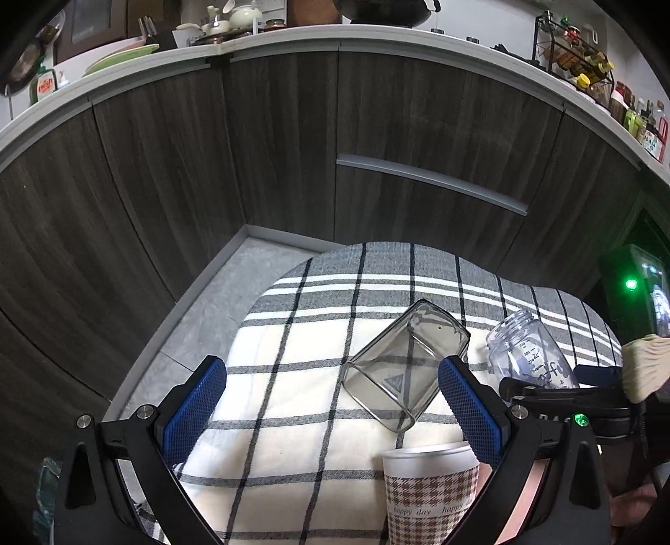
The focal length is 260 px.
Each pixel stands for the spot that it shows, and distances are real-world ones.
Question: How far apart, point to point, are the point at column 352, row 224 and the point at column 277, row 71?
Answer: 21.9 inches

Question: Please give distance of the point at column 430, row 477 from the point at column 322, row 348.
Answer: 5.9 inches

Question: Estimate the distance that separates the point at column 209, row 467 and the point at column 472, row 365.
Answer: 10.1 inches

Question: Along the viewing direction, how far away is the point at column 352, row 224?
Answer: 33.5 inches

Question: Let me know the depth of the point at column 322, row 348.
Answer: 9.2 inches

